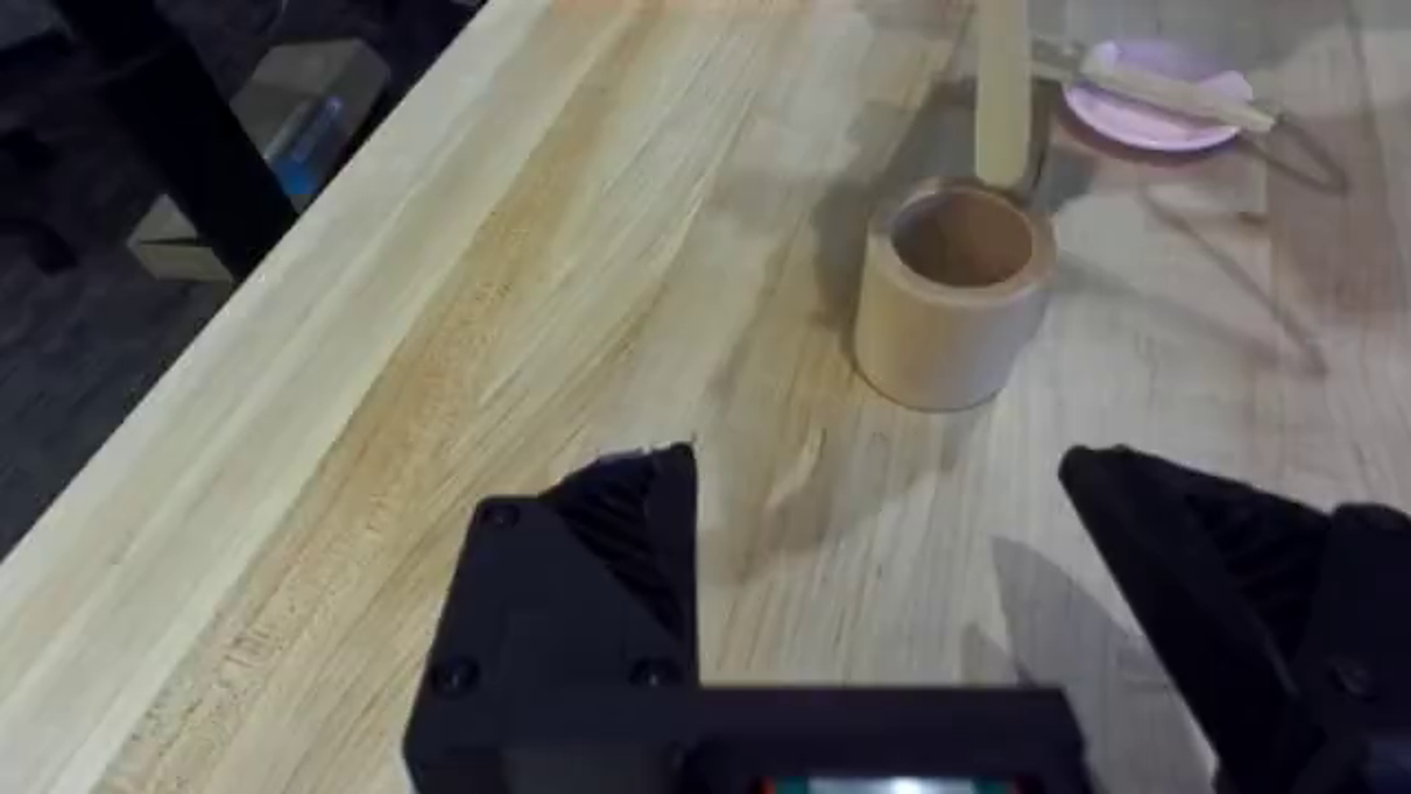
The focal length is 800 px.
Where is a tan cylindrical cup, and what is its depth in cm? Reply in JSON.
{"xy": [957, 265], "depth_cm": 28.8}
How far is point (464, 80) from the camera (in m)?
0.42
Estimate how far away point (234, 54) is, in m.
2.01
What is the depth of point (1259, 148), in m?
0.35
